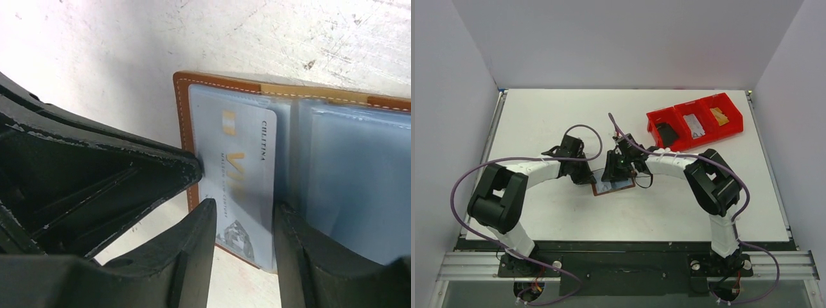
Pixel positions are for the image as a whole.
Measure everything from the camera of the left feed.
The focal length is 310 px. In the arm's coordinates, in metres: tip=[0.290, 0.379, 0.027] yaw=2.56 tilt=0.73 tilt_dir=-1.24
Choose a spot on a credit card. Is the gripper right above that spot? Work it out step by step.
Credit card: at (246, 169)
Going straight down, the gripper lands at: (250, 200)
Gap right in the image ≈ -0.003 m
Gap up in the image ≈ 0.016 m
Image right, in the arm's axes = (cos(yaw), sin(yaw)) = (cos(2.56), sin(2.56)) = (-0.836, 0.549)
Image up, in the arm's axes = (-sin(yaw), cos(yaw)) = (-0.549, -0.836)
Move = gap right × image right + gap up × image up = -0.003 × (-0.836, 0.549) + 0.016 × (-0.549, -0.836) = (-0.006, -0.015) m
Goal = tip + move = (0.290, 0.379) + (-0.006, -0.015) = (0.284, 0.364) m
Distance to move = √((-0.006)² + (-0.015)²) = 0.016 m
Lined up (within 0.02 m)? 0.016 < 0.02, so yes
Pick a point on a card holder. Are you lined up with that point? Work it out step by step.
Card holder: at (183, 113)
Going straight down, the gripper lands at: (250, 200)
Gap right in the image ≈ -0.050 m
Gap up in the image ≈ 0.036 m
Image right, in the arm's axes = (cos(yaw), sin(yaw)) = (cos(2.56), sin(2.56)) = (-0.836, 0.549)
Image up, in the arm's axes = (-sin(yaw), cos(yaw)) = (-0.549, -0.836)
Move = gap right × image right + gap up × image up = -0.050 × (-0.836, 0.549) + 0.036 × (-0.549, -0.836) = (0.022, -0.058) m
Goal = tip + move = (0.290, 0.379) + (0.022, -0.058) = (0.312, 0.321) m
Distance to move = √(0.022² + (-0.058)²) = 0.062 m
Lined up (within 0.02 m)? 0.062 ≥ 0.02, so no
